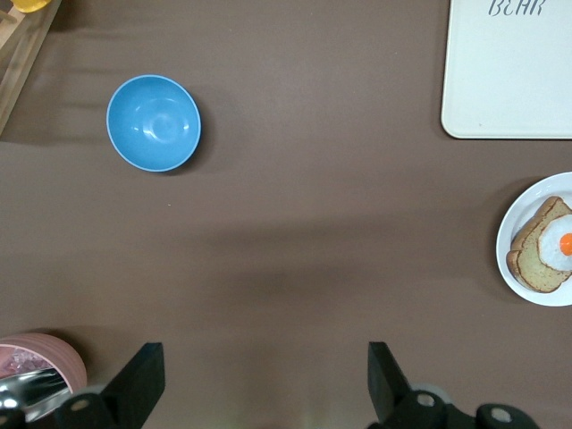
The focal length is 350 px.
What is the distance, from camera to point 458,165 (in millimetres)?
556

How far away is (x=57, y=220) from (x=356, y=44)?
1.829 feet

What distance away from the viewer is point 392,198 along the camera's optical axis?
566 millimetres

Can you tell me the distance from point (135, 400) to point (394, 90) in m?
0.535

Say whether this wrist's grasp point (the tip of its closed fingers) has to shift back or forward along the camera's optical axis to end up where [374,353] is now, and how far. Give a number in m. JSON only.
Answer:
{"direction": "back", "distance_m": 0.026}

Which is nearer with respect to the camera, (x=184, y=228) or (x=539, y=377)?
(x=184, y=228)

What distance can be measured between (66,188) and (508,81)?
722mm

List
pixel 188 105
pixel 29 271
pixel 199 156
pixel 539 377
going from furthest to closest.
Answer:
pixel 539 377, pixel 29 271, pixel 199 156, pixel 188 105

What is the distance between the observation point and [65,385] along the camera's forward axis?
1.953 ft

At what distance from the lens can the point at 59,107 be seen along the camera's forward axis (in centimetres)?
53.8

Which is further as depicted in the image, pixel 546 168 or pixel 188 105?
pixel 546 168

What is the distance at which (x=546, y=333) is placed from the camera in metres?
0.611

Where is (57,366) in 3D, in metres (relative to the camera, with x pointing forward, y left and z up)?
(0.541, 0.365, -0.234)

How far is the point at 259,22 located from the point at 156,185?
0.977 feet

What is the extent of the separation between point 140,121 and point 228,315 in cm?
34.9

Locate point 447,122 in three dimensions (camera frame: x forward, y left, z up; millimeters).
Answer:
(540, -249, 150)

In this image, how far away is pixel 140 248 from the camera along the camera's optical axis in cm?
58.1

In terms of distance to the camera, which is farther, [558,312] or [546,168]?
[558,312]

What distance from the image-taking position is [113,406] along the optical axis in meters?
0.112

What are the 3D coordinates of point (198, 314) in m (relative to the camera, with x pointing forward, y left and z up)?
(0.602, 0.157, -0.167)

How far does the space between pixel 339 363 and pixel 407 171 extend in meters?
0.357

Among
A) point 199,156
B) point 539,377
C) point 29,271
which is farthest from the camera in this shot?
point 539,377

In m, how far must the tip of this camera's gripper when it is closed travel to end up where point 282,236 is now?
0.414

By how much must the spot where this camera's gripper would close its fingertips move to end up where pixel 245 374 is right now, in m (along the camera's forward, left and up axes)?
(0.460, 0.068, -0.219)

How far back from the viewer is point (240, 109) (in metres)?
0.539

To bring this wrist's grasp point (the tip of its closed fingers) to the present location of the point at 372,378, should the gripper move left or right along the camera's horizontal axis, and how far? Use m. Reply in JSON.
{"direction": "right", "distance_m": 0.045}

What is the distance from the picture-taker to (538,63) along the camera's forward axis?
525mm
